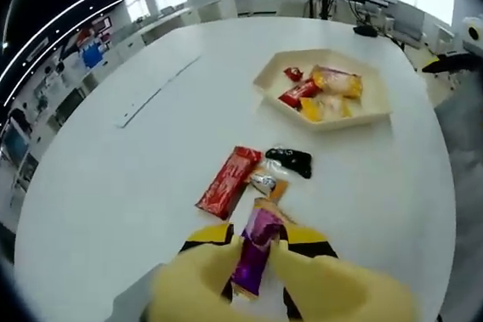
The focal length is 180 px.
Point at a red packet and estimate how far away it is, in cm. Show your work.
Location: (219, 200)
Opposite edges: (218, 172), (244, 190)
Span in the image = √((244 − 218)² + (190 − 172)²) = 32 px
Physical span ≈ 3.1 cm
Depth = focal length × physical span ÷ span in the image = 180 × 3.1 ÷ 32 = 17.4 cm
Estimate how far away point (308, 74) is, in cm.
28.9
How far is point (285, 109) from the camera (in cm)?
21.6
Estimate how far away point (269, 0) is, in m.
1.57
